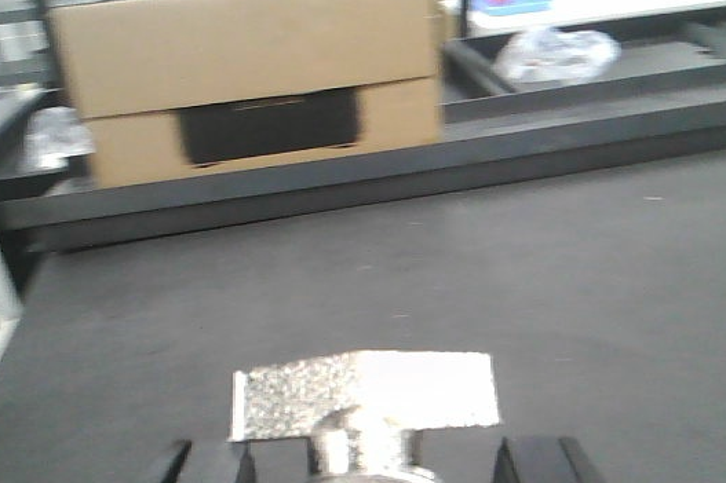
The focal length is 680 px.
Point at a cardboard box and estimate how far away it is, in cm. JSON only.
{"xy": [245, 77], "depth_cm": 85.5}
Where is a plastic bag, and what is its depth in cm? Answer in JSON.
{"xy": [539, 55], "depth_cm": 163.8}
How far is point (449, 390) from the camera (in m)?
0.13
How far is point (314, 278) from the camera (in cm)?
79.4
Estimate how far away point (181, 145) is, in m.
0.88
